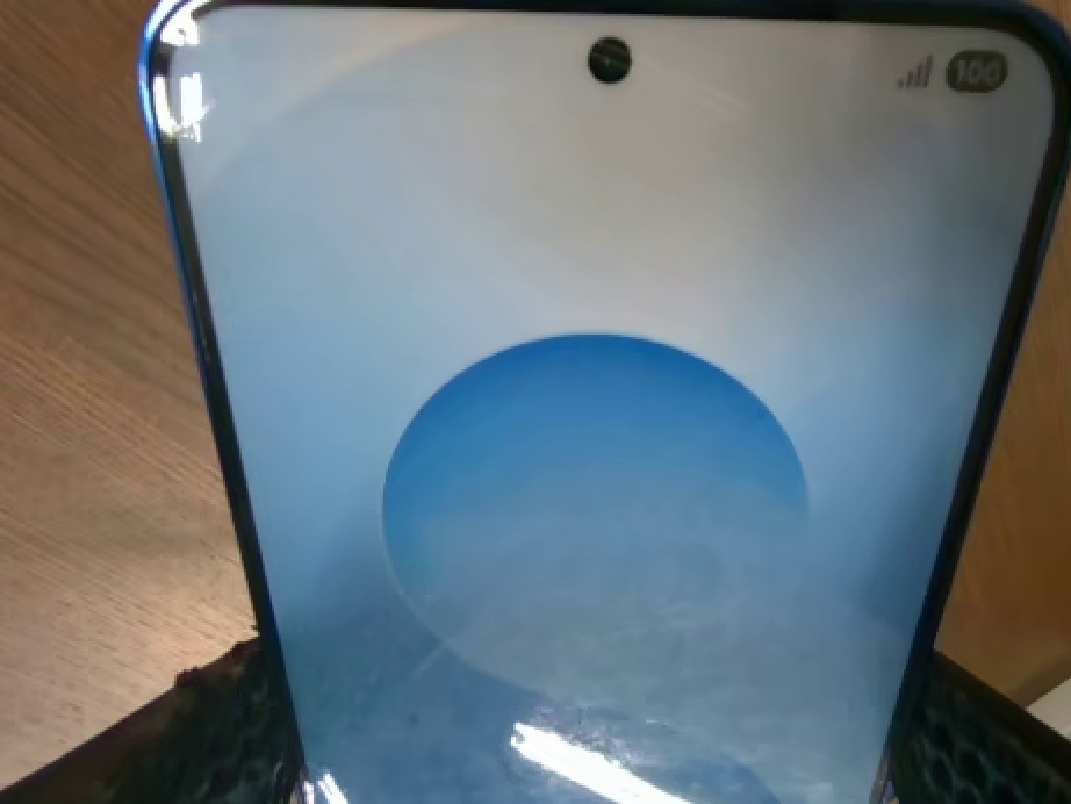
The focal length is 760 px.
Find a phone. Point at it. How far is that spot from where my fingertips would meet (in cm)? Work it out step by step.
Where the fingertips would meet: pixel (602, 687), depth ≈ 9.5 cm
Phone: pixel (612, 247), depth ≈ 6.4 cm
Ahead = object depth - fingertip depth = 6.4 - 9.5 = -3.1 cm
Right of the fingertips ≈ 0.1 cm
Down from the fingertips ≈ -4.8 cm
Straight-line distance = √(ahead² + right² + down²) = √((-3.1)² + 0.1² + (-4.8)²) = 5.7 cm
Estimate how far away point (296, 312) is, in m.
0.067
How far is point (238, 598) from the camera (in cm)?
25.3
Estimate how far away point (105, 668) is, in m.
0.251
